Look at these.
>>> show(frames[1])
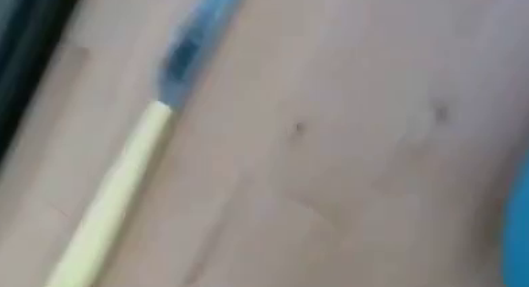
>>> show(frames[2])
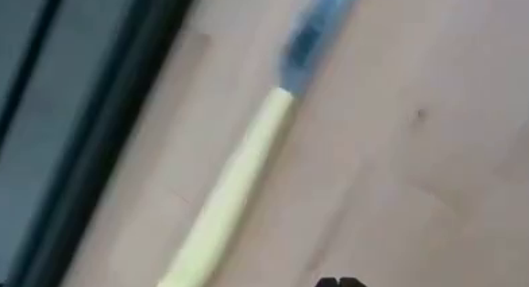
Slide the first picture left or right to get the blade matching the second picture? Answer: right
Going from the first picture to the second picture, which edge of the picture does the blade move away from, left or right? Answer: left
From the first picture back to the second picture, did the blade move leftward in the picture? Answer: no
